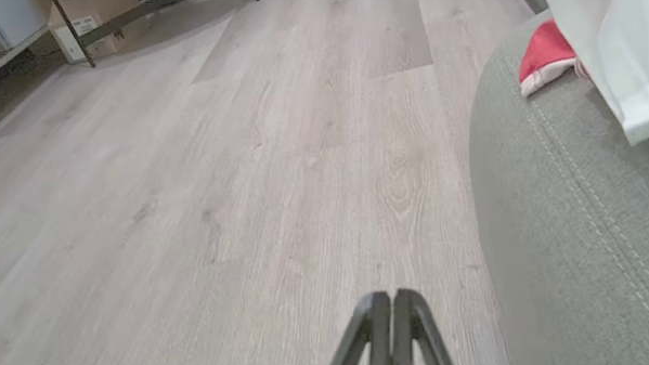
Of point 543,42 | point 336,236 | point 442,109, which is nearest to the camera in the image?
point 543,42

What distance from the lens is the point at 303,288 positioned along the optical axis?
0.825m

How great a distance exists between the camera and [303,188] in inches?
41.60

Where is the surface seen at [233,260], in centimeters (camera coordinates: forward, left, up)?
(94.0, 15.2, -13.5)

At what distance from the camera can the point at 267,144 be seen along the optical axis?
4.125 feet

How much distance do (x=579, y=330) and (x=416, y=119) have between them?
899 mm

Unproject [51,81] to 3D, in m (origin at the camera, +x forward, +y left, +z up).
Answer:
(2.300, 1.068, 0.392)

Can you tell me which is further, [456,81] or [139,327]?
[456,81]

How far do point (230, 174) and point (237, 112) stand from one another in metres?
0.324

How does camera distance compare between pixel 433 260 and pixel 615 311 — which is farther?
pixel 433 260

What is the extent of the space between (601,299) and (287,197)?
0.818 m

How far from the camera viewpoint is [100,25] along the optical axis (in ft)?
7.491

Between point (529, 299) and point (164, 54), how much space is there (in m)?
2.028

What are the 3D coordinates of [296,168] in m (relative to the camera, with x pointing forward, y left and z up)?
(1.130, 0.054, 0.026)

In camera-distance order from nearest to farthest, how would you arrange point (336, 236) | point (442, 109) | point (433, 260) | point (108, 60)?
point (433, 260) → point (336, 236) → point (442, 109) → point (108, 60)

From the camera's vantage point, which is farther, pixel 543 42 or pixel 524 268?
pixel 543 42

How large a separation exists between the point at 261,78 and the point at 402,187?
0.795 m

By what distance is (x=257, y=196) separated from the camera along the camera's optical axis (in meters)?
1.090

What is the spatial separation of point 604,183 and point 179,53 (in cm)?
196.8

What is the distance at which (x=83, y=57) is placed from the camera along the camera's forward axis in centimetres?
238.2

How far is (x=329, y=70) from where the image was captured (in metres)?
1.498

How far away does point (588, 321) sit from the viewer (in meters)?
0.262

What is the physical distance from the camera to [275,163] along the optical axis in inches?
46.21
